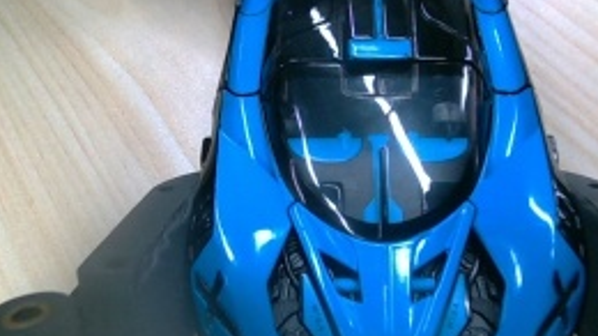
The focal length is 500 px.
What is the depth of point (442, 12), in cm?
9.0
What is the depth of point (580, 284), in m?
0.073
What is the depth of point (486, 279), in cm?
8.2
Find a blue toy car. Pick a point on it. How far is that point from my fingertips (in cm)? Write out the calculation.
Where the fingertips would meet: at (369, 203), depth: about 11.2 cm
Blue toy car: at (387, 275), depth: about 8.0 cm
Ahead = object depth - fingertip depth = 8.0 - 11.2 = -3.2 cm
Right of the fingertips: about 0.0 cm
Down from the fingertips: about 1.0 cm
Total distance = sqrt(ahead^2 + right^2 + down^2) = sqrt((-3.2)^2 + 0.0^2 + 1.0^2) = 3.4 cm
